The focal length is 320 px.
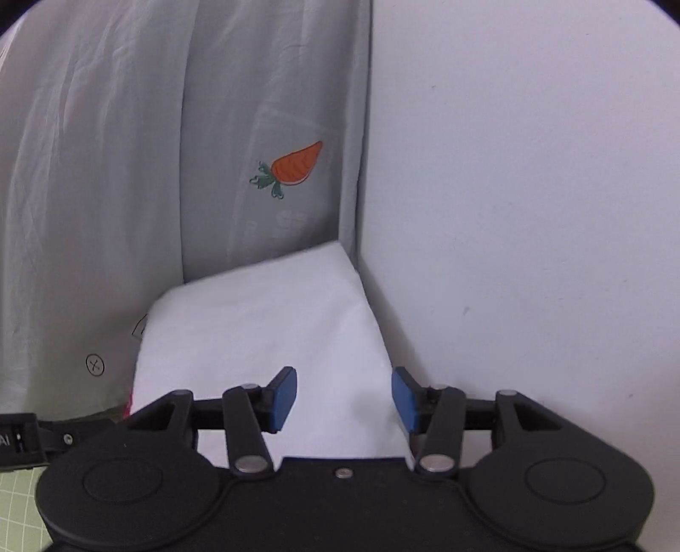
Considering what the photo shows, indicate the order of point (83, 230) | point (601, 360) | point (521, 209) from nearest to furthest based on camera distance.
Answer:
point (601, 360)
point (521, 209)
point (83, 230)

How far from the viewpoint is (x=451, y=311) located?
16.2 centimetres

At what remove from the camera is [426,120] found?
0.153m

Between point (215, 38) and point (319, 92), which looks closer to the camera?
point (215, 38)

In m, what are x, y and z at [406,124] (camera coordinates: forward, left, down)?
(0.173, -0.036, -0.104)

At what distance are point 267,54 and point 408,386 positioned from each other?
244 millimetres

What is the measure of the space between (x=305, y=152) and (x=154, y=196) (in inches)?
5.03

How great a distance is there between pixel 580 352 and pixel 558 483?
0.064m

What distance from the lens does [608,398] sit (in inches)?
3.01

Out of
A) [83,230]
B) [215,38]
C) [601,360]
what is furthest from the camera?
[83,230]

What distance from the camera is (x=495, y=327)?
132mm

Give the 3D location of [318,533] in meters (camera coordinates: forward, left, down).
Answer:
(0.040, 0.005, 0.037)

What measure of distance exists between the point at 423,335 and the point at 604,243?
0.128 m

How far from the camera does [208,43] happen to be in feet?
0.545

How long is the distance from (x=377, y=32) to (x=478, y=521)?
10.66 inches

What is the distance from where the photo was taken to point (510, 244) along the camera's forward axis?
0.384 ft

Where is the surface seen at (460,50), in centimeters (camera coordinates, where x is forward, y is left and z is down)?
(11.2, -5.4, -11.8)

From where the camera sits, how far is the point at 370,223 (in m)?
0.246

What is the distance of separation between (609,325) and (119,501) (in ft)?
0.438

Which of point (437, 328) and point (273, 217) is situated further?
point (273, 217)

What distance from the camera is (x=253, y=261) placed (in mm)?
277

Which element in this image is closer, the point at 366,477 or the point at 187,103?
the point at 366,477

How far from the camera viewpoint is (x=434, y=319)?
0.179m
